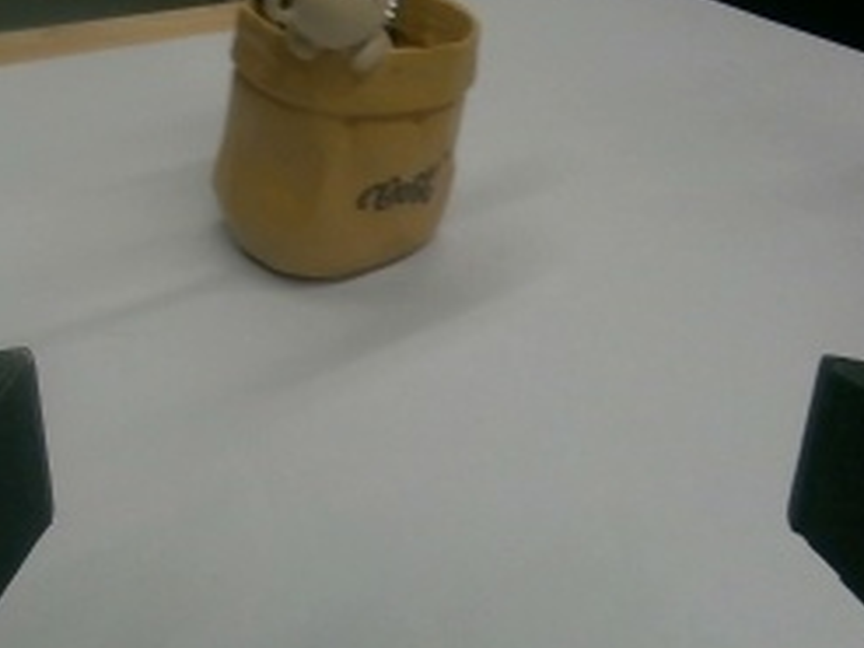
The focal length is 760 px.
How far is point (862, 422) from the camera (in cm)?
8.0
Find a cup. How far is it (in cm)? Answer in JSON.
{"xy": [334, 169], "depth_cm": 22.8}
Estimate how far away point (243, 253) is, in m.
0.27
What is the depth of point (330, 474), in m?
0.19
